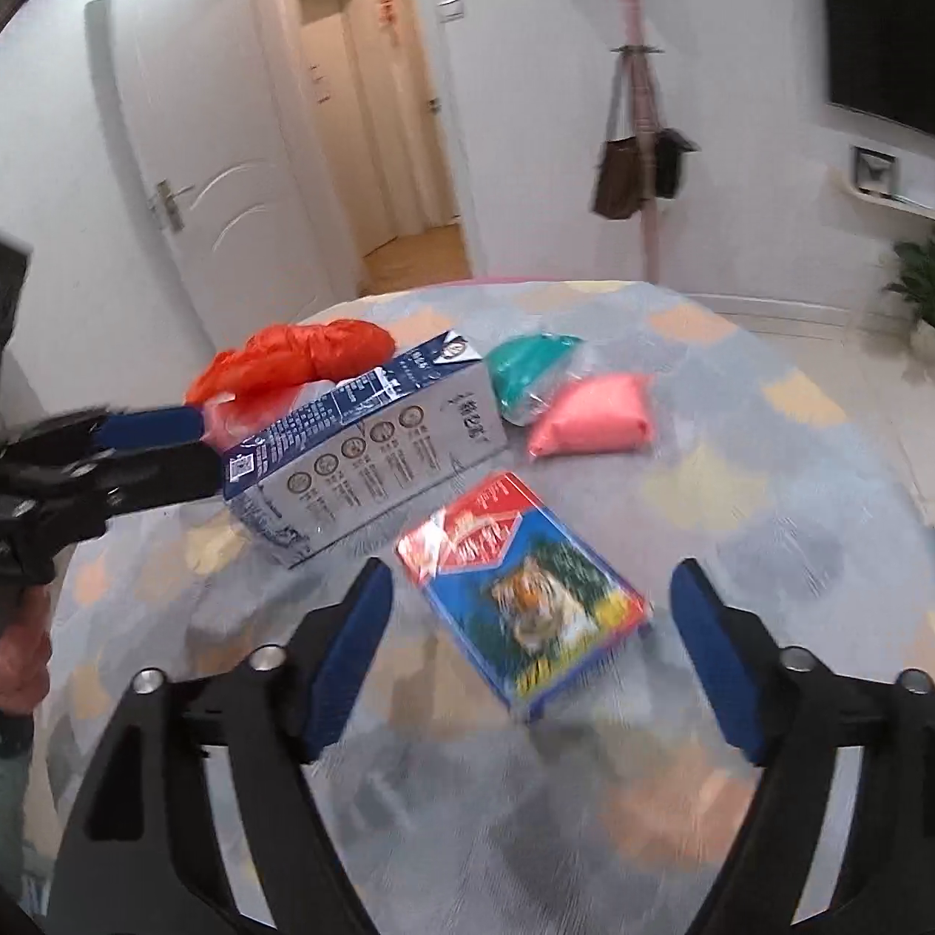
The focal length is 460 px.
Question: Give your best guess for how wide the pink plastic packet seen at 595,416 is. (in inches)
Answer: Somewhere near 2.0 in.

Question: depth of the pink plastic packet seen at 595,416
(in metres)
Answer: Estimated at 0.204 m.

